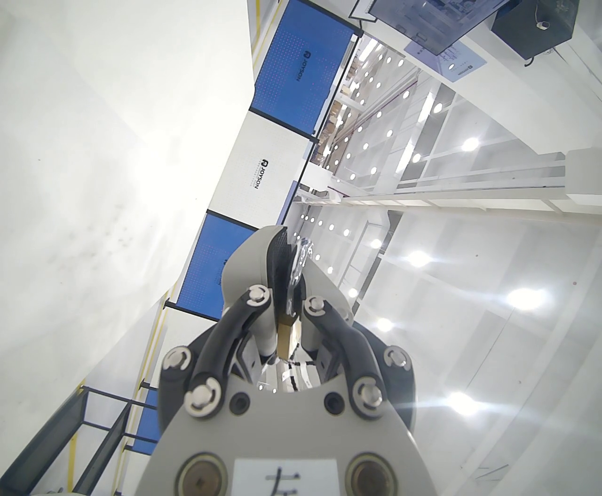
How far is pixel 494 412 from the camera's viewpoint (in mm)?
5035

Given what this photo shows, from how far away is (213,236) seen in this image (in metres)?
3.147

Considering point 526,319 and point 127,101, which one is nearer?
point 127,101

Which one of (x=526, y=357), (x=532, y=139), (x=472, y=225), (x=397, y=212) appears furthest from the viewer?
(x=397, y=212)

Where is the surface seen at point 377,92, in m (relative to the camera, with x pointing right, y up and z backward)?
(3.652, 6.657, -9.328)

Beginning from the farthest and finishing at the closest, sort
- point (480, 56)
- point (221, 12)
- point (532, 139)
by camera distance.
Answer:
1. point (532, 139)
2. point (480, 56)
3. point (221, 12)

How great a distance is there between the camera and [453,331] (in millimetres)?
6290

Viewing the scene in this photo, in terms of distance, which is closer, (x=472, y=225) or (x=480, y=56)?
(x=480, y=56)

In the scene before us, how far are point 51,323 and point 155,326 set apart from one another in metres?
4.000

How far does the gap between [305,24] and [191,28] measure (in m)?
3.497

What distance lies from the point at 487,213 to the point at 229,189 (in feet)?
22.642

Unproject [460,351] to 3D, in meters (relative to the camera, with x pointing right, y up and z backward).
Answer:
(4.687, -2.875, -6.011)

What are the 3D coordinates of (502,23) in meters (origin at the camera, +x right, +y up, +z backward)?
(2.077, 2.232, -1.873)

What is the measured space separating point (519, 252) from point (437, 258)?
2155 millimetres

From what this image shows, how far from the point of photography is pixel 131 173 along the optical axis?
219 millimetres

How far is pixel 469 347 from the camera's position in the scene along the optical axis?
5844 millimetres

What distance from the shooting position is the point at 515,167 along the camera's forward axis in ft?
16.688

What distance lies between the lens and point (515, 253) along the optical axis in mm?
5269

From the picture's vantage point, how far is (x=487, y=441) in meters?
5.013

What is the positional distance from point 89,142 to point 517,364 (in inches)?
303.38

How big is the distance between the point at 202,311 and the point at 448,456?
7.824m

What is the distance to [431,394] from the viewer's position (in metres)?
6.440

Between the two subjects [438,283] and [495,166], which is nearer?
[495,166]
